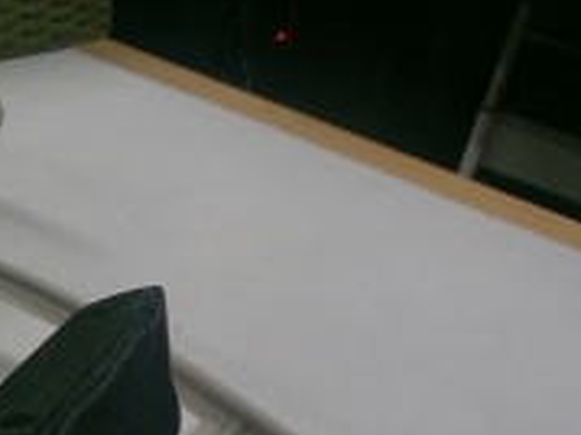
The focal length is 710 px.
what depth is the spot at (543,121) at
Measure in cm. Use a full sentence.
Answer:
The spot at (543,121) lies at roughly 174.1 cm from the camera.
Camera distance of the spot at (290,193), in cm? Use a full sentence.
Answer:
The estimated depth of the spot at (290,193) from the camera is 42.0 cm.
I'm trying to tell which is farther from the camera, the spot at (11,404) or the spot at (397,11). Use a full sentence.
Answer:
Given the spot at (11,404) and the spot at (397,11), the farther one from the lens is the spot at (397,11).
